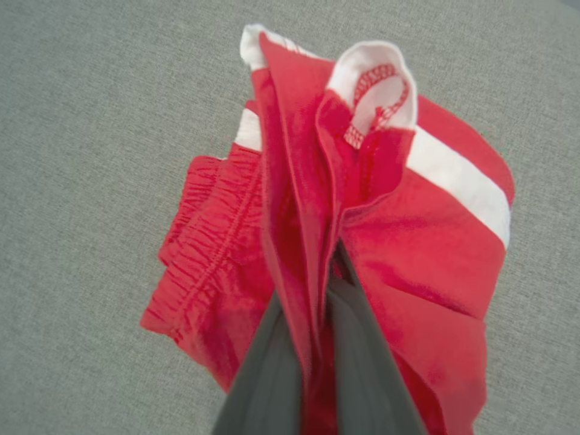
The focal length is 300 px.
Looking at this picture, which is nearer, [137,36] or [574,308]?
[574,308]

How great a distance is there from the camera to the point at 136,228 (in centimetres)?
18.2

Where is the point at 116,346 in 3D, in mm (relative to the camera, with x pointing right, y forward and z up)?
(-102, 179, -76)

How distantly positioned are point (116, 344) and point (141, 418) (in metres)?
0.046

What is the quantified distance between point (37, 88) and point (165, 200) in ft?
0.396

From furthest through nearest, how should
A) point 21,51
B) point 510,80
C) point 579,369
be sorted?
1. point 21,51
2. point 510,80
3. point 579,369

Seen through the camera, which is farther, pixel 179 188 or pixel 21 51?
pixel 21 51

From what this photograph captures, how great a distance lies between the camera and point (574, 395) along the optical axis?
0.155 m

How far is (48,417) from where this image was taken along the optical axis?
0.603 feet

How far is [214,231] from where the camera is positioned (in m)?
0.130

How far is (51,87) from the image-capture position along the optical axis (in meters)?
0.198

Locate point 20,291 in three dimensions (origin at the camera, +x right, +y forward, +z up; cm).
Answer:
(-16.7, 18.7, -4.6)

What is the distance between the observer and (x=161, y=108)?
0.623ft

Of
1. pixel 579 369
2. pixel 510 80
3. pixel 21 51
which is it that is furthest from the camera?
pixel 21 51

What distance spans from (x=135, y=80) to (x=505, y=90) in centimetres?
23.8

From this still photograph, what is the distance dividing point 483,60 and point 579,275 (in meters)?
0.147

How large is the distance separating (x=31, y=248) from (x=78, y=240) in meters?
0.032

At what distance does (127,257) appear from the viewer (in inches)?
7.14

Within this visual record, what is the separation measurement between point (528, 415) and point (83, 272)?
27.2 cm

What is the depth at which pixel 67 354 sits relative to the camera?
18.2 centimetres

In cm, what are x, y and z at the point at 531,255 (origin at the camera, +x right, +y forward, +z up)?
(14.1, 16.4, -2.2)

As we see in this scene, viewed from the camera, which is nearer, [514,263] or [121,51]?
[514,263]

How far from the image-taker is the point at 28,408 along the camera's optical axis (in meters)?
0.185
